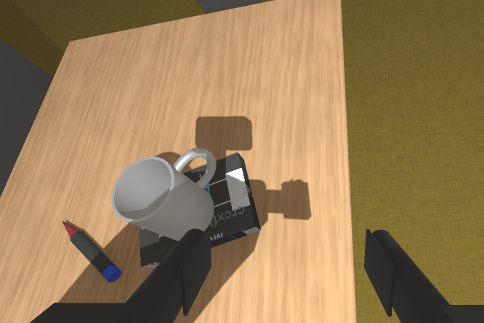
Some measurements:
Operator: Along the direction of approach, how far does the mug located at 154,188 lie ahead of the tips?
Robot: 20.0 cm
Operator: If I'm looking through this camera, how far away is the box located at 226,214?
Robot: 35.1 cm
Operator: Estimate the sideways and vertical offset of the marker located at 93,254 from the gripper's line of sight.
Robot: left by 24.2 cm / down by 10.8 cm
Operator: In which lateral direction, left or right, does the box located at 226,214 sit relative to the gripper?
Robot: left
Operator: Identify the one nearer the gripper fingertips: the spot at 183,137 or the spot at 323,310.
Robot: the spot at 323,310
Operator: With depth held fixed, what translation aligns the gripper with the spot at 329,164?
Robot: right by 5.0 cm / up by 0.4 cm
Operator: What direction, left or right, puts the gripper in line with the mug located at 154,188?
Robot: left
